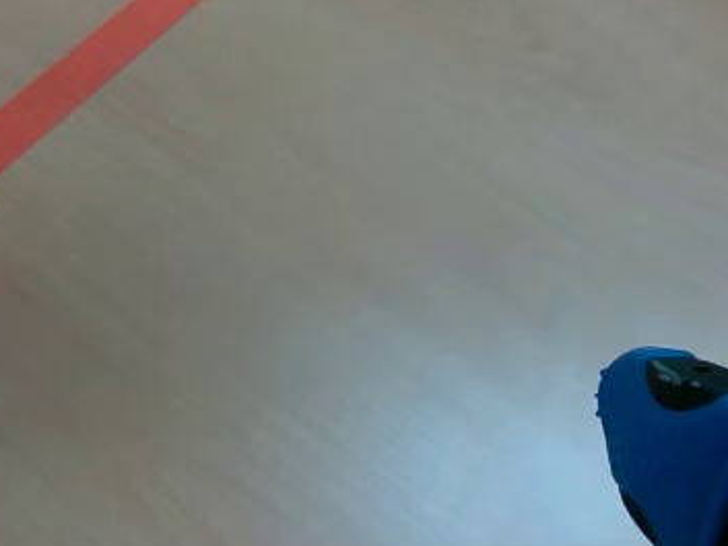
**Question:** is the spot at pixel (40, 437) closer than 4 inches to the camera
Options: Yes | No
**Answer:** No

**Question:** closest to cam between the spot at pixel (689, 270) and the spot at pixel (312, 336)?
Options: the spot at pixel (689, 270) | the spot at pixel (312, 336)
**Answer:** the spot at pixel (312, 336)

**Question:** How far is the spot at pixel (46, 520) from where the picture was taken?
Options: 6 inches | 14 inches | 4 inches | 9 inches
**Answer:** 9 inches

**Question:** distance camera the spot at pixel (623, 229)
Options: 3 inches | 6 inches | 13 inches
**Answer:** 13 inches

**Question:** How far do you reckon the spot at pixel (40, 437) is from the spot at pixel (623, 229)?
Options: 9 inches | 17 inches
**Answer:** 9 inches

**Question:** Between the spot at pixel (46, 520) and the spot at pixel (25, 312), how far is it?
Options: 3 inches | 4 inches
**Answer:** 3 inches

**Question:** What depth does the camera see the spot at pixel (25, 312) at?
Options: 10 inches | 7 inches
**Answer:** 10 inches

